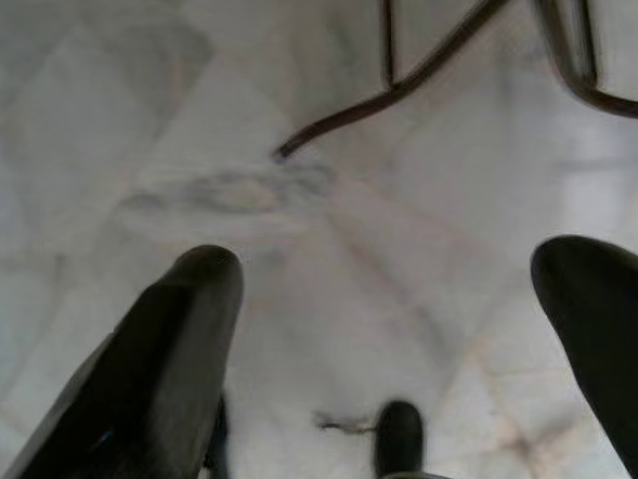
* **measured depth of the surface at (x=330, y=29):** 80.8 cm
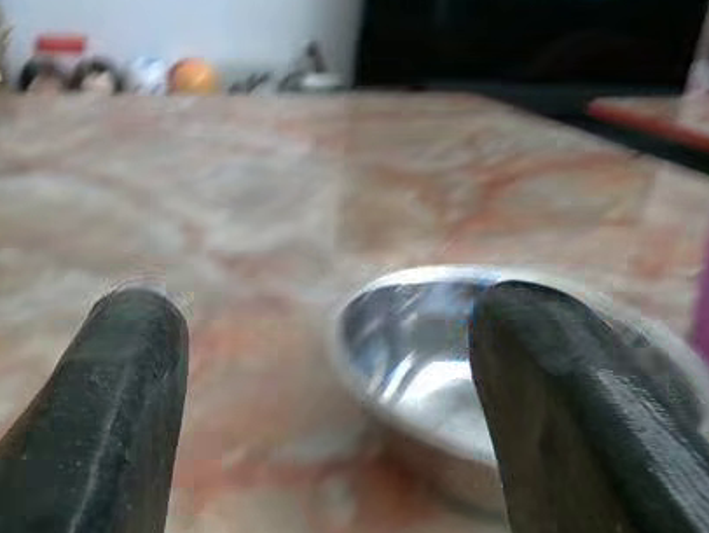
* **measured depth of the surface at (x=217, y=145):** 68.5 cm
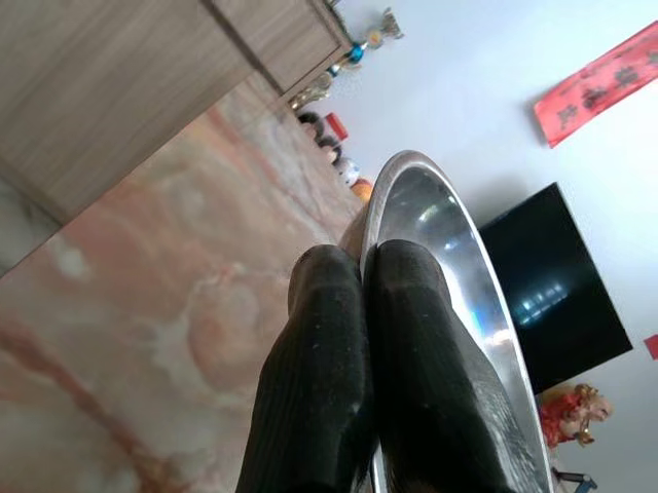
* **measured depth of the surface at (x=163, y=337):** 20.1 cm
